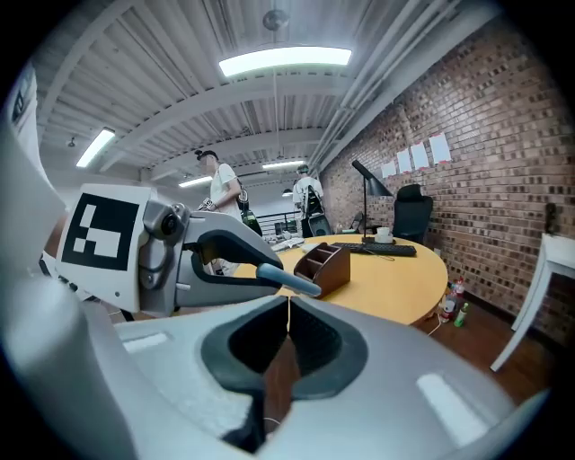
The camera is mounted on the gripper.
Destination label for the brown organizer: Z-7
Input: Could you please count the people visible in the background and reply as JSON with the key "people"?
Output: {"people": 2}
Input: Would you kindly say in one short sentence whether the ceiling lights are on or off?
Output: The ceiling lights are on.
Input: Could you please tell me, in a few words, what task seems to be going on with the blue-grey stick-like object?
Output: Moving it with a gripper
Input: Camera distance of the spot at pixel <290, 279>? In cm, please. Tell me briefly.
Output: Depth: 14 centimetres.
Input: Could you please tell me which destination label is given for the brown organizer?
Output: Z-7
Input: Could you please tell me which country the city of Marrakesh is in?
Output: Marrakesh is in Morocco.
